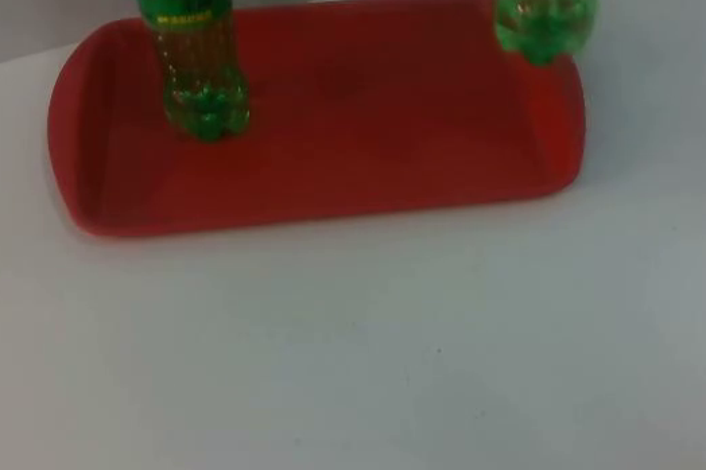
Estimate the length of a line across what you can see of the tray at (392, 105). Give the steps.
Physical size ≈ 37.9 cm
Opposite edges: (49, 135), (580, 87)
Apparent size = √((580 - 49)² + (135 - 87)²) = 533 px
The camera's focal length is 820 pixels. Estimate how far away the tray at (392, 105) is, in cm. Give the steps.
Depth = focal length · physical size / apparent size = 820 · 37.9 / 533 = 58.3 cm
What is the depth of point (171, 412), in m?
0.462
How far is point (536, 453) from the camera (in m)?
0.445
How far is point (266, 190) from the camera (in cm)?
57.4
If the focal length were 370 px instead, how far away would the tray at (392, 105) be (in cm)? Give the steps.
Depth = focal length · physical size / apparent size = 370 · 37.9 / 533 = 26.3 cm
